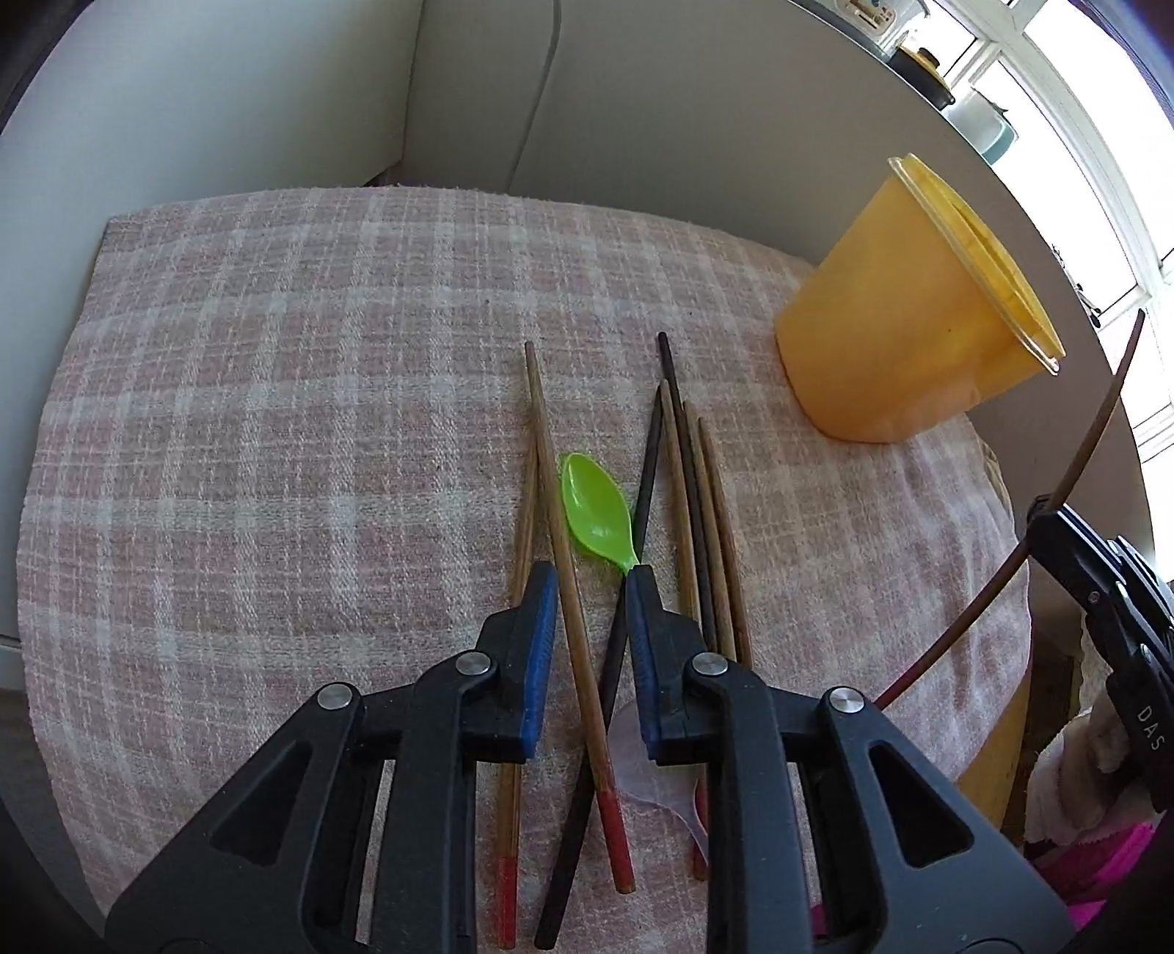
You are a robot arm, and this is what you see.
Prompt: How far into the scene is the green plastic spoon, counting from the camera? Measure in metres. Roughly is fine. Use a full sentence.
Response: From the lens, the green plastic spoon is about 0.16 m away.

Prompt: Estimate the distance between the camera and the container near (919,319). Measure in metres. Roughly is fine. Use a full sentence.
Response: Seen from the camera, the container near (919,319) lies at a depth of 0.15 m.

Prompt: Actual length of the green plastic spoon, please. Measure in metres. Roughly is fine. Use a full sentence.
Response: Judging from the image, the green plastic spoon is about 0.04 m long.

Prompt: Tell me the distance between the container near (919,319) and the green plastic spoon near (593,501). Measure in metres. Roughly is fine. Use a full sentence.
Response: The actual distance between the container near (919,319) and the green plastic spoon near (593,501) is close to 0.16 m.

